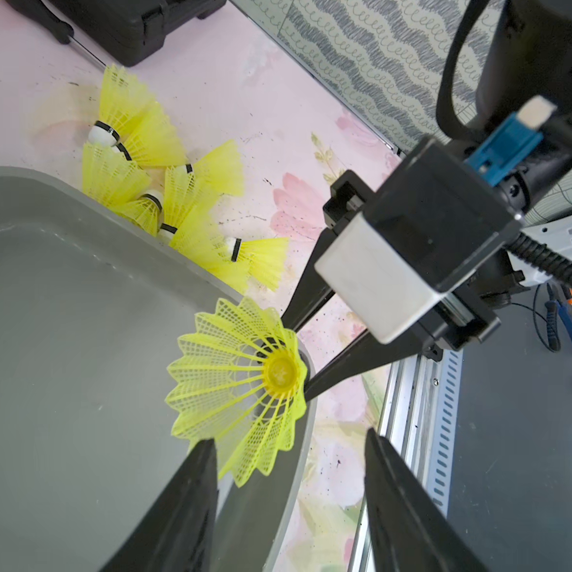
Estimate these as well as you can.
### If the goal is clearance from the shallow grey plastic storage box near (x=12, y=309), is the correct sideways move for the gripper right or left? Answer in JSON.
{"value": "right"}

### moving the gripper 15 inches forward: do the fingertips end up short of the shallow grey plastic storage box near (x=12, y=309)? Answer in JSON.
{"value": false}

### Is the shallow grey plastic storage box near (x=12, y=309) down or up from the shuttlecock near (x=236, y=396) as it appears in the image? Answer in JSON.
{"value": "up"}

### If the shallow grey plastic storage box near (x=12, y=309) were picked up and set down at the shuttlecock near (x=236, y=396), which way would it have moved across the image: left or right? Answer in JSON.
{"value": "right"}

